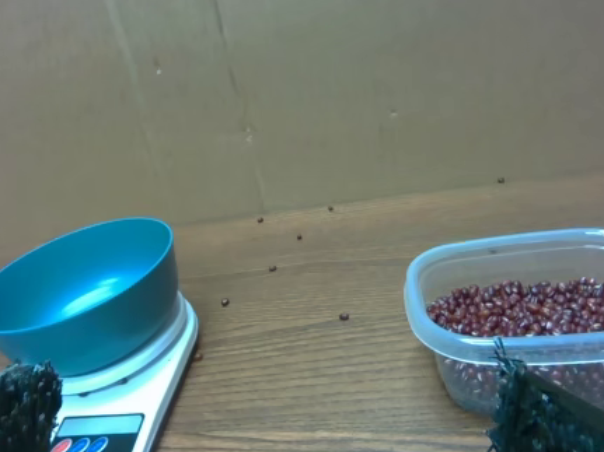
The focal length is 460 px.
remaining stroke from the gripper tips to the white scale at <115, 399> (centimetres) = 18.3
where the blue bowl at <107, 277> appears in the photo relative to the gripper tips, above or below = above
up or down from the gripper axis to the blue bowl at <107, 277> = down
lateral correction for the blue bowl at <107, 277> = left
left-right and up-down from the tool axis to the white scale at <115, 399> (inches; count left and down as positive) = 5.0, 7.5
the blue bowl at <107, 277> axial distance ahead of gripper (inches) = 12.6
